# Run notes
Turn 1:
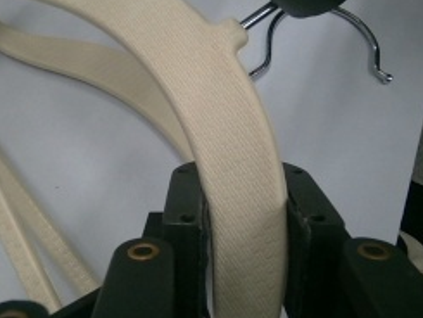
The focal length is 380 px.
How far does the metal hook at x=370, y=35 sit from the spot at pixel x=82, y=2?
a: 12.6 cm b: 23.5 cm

a

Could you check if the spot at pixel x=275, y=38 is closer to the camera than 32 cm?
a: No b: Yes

b

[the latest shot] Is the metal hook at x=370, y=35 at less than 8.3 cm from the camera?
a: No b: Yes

a

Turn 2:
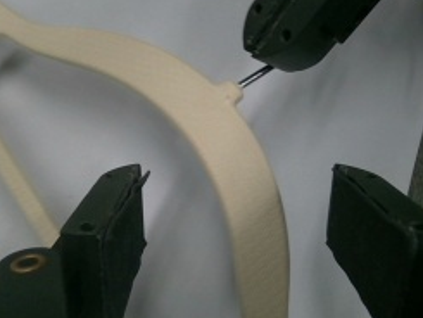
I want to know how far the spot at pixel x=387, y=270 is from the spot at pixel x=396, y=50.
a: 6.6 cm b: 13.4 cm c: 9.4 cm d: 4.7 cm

b

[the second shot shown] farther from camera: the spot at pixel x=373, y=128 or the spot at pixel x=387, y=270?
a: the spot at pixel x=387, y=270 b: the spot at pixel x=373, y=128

b

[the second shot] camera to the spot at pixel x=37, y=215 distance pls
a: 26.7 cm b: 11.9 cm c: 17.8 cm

b

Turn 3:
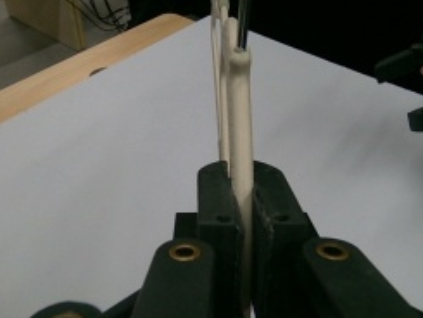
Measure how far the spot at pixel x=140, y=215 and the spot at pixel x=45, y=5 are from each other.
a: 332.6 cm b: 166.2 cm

b

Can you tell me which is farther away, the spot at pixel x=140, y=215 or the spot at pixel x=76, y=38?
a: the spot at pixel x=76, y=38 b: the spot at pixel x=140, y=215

a

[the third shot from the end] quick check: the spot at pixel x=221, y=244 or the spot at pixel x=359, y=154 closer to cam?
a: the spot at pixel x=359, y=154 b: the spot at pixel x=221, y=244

b

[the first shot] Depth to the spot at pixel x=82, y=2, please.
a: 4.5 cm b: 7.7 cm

b

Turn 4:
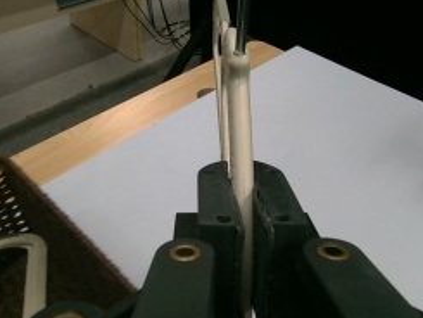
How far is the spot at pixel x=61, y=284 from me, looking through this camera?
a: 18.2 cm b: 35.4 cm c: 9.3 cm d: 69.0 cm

b

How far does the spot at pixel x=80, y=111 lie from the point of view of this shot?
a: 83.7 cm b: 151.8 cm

b

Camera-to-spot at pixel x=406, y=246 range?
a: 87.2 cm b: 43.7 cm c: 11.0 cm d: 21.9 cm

b

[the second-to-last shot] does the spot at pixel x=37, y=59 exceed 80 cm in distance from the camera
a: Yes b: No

a

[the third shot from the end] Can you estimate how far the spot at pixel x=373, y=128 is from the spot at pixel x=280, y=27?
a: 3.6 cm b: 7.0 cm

b

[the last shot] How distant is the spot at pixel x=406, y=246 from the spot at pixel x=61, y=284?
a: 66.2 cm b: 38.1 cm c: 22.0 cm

b

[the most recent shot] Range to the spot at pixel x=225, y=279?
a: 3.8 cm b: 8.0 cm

b

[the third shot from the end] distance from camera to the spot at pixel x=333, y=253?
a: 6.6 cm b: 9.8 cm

b

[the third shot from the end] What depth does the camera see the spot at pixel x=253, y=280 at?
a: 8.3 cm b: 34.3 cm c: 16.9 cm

a

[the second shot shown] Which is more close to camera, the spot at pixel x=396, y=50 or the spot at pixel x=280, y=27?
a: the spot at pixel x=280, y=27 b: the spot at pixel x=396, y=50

a

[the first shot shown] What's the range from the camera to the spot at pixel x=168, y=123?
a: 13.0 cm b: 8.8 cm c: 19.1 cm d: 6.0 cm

a

